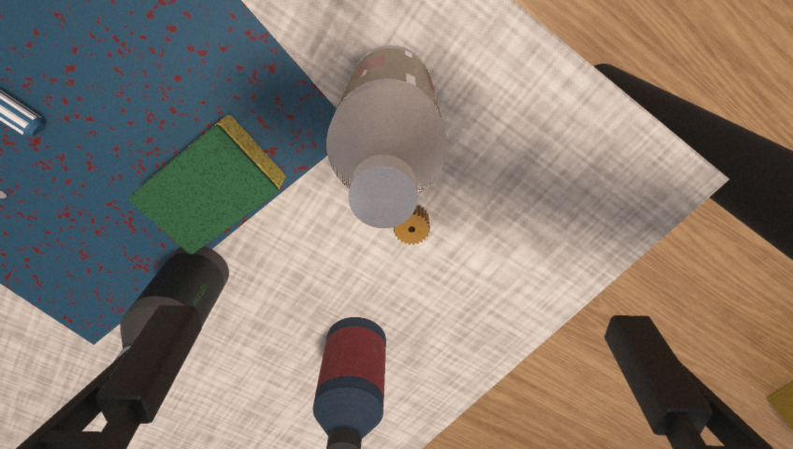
**Are my finger tips less than 41cm off from the gear at (413, 227)?**
yes

**I need to point straight at the bottle at (387, 135). How much left/right, how much up/down? In centimeters, please.**
0.7cm to the left, then 1.0cm up

**wrist cam: the bottle at (351, 382) above or below the jaws' center line, how far
In centimeters, please.**
25.4cm down

